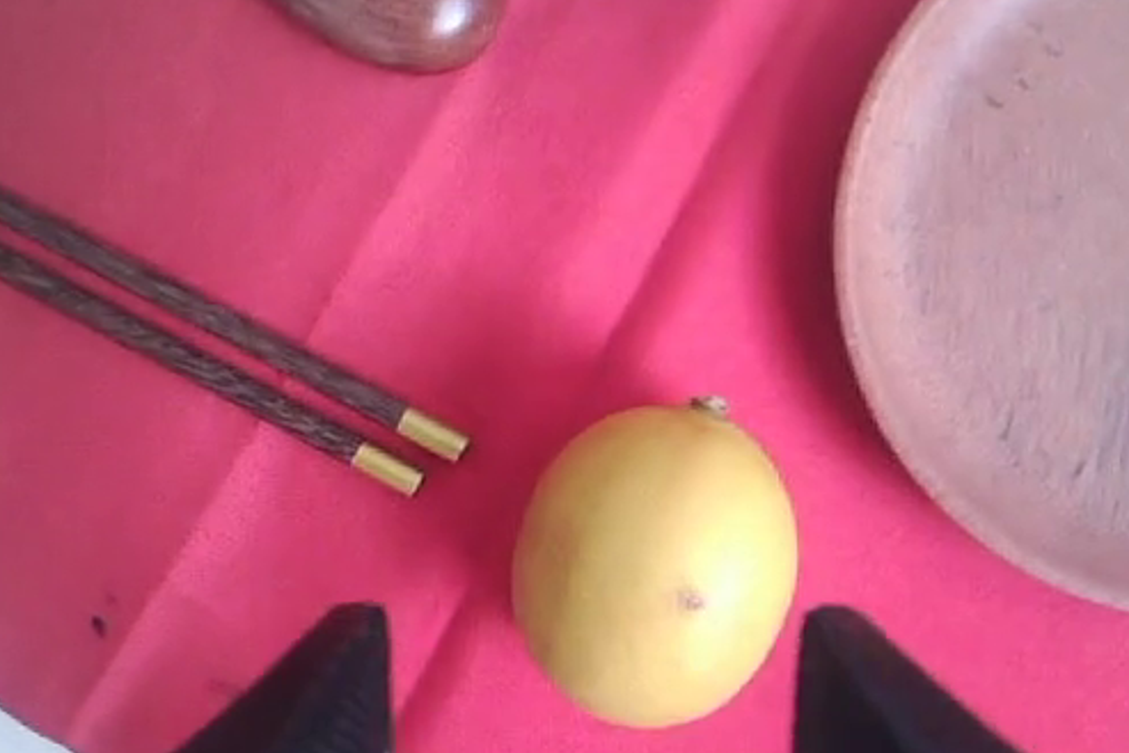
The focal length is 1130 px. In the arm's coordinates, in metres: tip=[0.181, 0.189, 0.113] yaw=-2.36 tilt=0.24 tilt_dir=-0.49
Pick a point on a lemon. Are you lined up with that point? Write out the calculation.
Lemon: at (656, 564)
Spot straight below the gripper: (621, 514)
Error right in the picture: about 0.006 m
Error up in the picture: about -0.008 m
Picture right, in the arm's axes = (cos(yaw), sin(yaw)) = (cos(-2.36), sin(-2.36)) = (-0.710, -0.704)
Picture up, in the arm's axes = (-sin(yaw), cos(yaw)) = (0.704, -0.710)
Move = error right * picture right + error up * picture up = 0.006 * (-0.710, -0.704) + (-0.008) * (0.704, -0.710) = (-0.010, 0.001) m
Target = tip + move = (0.181, 0.189) + (-0.010, 0.001) = (0.171, 0.190) m
Length of the move = sqrt((-0.010)^2 + 0.001^2) = 0.010 m
Lined up (within 0.02 m)? 0.010 < 0.02, so yes
